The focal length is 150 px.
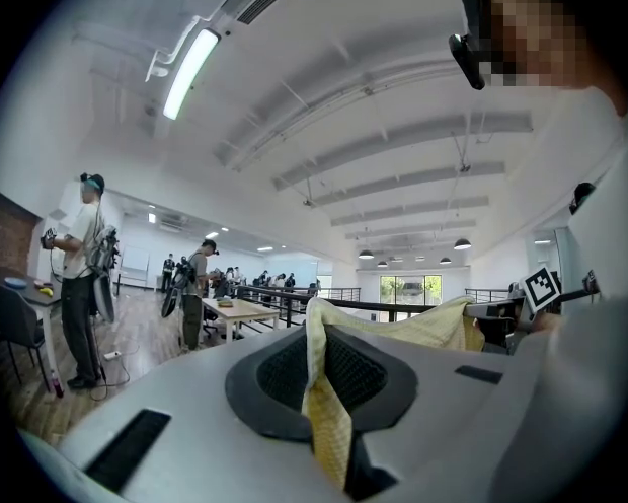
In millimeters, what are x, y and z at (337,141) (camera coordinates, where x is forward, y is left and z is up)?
(2441, -434, 2025)

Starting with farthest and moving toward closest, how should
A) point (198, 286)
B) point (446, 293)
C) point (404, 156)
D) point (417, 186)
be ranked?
1. point (446, 293)
2. point (417, 186)
3. point (404, 156)
4. point (198, 286)

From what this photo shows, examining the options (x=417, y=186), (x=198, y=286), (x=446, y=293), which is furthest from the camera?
(x=446, y=293)

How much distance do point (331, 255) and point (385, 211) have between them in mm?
2567

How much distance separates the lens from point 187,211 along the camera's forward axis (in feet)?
7.205

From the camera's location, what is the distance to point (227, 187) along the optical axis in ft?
9.188

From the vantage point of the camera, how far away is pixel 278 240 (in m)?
3.931

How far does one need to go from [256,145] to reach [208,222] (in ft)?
5.500

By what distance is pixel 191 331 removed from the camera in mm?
1618

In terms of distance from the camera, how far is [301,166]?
315.7cm

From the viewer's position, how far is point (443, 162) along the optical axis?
2513mm

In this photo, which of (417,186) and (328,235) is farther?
(328,235)

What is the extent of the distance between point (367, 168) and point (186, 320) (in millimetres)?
4414

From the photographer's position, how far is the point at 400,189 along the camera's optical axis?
145.95 inches

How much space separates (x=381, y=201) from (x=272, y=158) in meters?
3.369

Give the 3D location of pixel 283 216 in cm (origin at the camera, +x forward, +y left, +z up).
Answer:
(409.6, 84.8, 95.9)

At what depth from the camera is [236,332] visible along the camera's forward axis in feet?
8.191

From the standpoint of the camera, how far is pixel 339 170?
3351 mm

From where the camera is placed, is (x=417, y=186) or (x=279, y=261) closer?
(x=417, y=186)

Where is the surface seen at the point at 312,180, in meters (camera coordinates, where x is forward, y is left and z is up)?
(3.661, 0.041, 1.810)

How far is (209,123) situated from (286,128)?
1.321 m

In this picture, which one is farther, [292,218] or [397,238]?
[397,238]

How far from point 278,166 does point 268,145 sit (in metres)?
0.897
